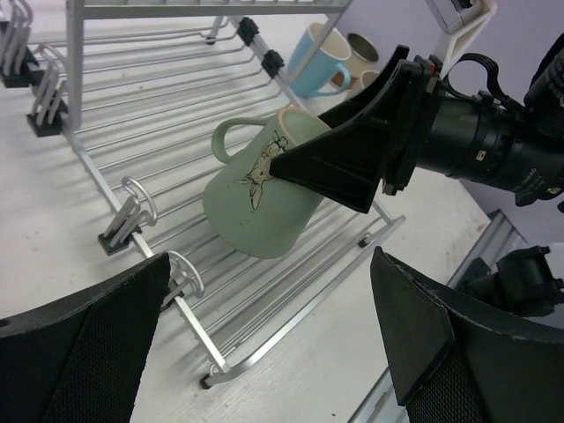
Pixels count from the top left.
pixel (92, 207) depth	361mm.
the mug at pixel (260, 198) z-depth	279mm.
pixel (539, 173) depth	232mm.
